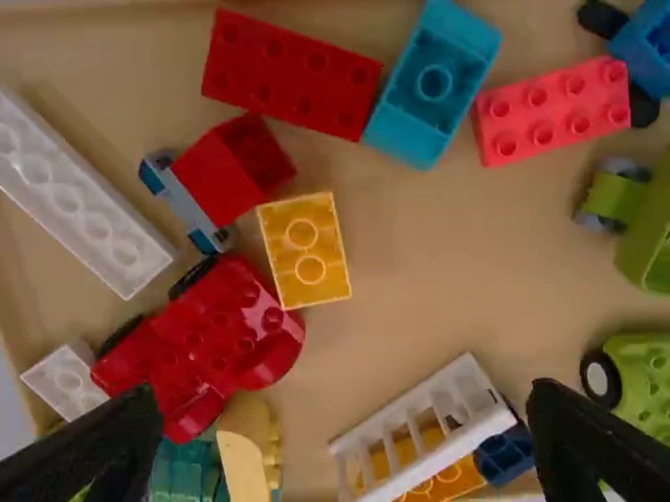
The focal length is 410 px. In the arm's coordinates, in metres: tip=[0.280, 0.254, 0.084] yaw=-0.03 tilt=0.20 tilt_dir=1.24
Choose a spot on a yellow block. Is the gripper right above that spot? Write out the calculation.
Yellow block: at (305, 252)
Spot straight below the gripper: (333, 278)
Offset right in the image ~ -0.012 m
Offset up in the image ~ 0.013 m
Image right, in the arm's axes = (cos(yaw), sin(yaw)) = (cos(-0.03), sin(-0.03)) = (1.000, -0.030)
Image up, in the arm's axes = (-sin(yaw), cos(yaw)) = (0.030, 1.000)
Move = offset right * image right + offset up * image up = -0.012 * (1.000, -0.030) + 0.013 * (0.030, 1.000) = (-0.012, 0.013) m
Goal = tip + move = (0.280, 0.254) + (-0.012, 0.013) = (0.268, 0.267) m
Length of the move = sqrt((-0.012)**2 + 0.013**2) = 0.018 m
Lined up (within 0.02 m)? 0.018 < 0.02, so yes
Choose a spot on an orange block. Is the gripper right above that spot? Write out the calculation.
Orange block: at (445, 480)
Spot straight below the gripper: (333, 278)
Offset right in the image ~ 0.058 m
Offset up in the image ~ -0.116 m
Image right, in the arm's axes = (cos(yaw), sin(yaw)) = (cos(-0.03), sin(-0.03)) = (1.000, -0.030)
Image up, in the arm's axes = (-sin(yaw), cos(yaw)) = (0.030, 1.000)
Move = offset right * image right + offset up * image up = 0.058 * (1.000, -0.030) + (-0.116) * (0.030, 1.000) = (0.055, -0.118) m
Goal = tip + move = (0.280, 0.254) + (0.055, -0.118) = (0.335, 0.136) m
Length of the move = sqrt(0.055**2 + (-0.118)**2) = 0.130 m
Lined up (within 0.02 m)? 0.130 >= 0.02, so no
